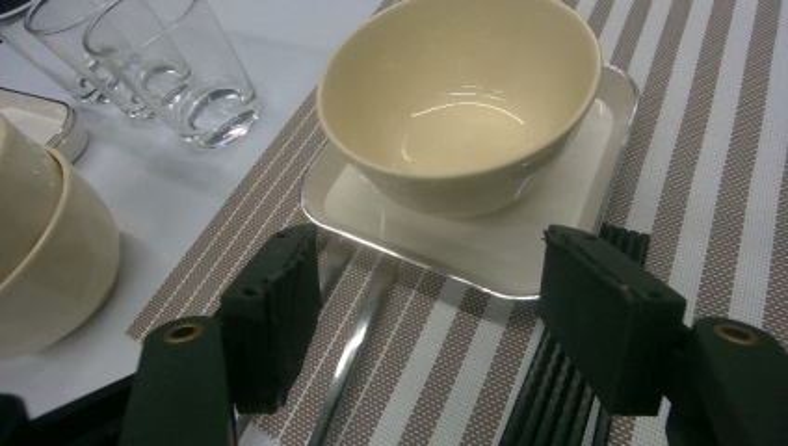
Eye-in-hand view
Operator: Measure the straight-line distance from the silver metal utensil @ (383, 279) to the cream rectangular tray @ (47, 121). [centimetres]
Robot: ~33.6 centimeters
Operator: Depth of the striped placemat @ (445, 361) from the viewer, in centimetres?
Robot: ~18.0 centimeters
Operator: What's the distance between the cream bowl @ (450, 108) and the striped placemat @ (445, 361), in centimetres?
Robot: ~13.7 centimeters
